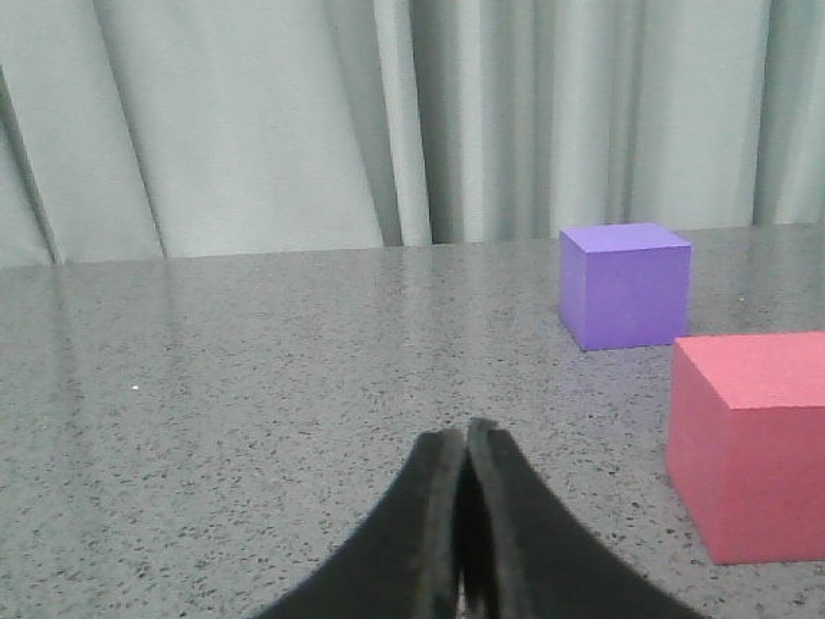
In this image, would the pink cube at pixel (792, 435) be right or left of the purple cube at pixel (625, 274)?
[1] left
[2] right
2
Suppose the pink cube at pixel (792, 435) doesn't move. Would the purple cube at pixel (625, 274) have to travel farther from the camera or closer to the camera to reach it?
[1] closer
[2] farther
1
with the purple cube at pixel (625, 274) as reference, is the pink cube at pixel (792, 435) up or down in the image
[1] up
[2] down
2
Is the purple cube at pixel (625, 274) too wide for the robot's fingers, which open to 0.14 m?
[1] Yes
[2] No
2
